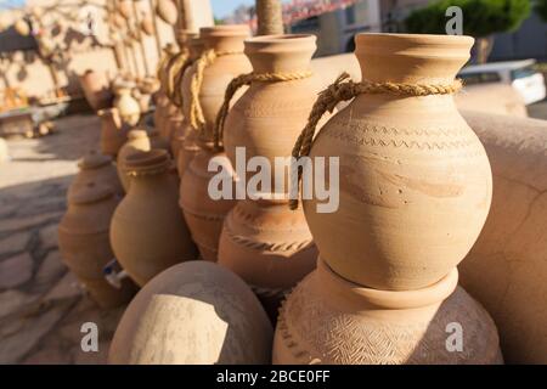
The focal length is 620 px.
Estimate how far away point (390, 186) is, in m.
0.822
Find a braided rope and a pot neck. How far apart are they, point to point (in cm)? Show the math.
Braided rope: at (348, 94), depth: about 90.7 cm
Pot neck: at (381, 297), depth: about 90.4 cm
Difference in the image plane: about 30.2 cm
Depth difference = 90.7 - 90.4 = 0.3 cm
Total distance = sqrt(difference in the image plane^2 + depth difference^2) = sqrt(30.2^2 + 0.3^2) = 30.2 cm
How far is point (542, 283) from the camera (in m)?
1.007
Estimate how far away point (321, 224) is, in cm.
90.4
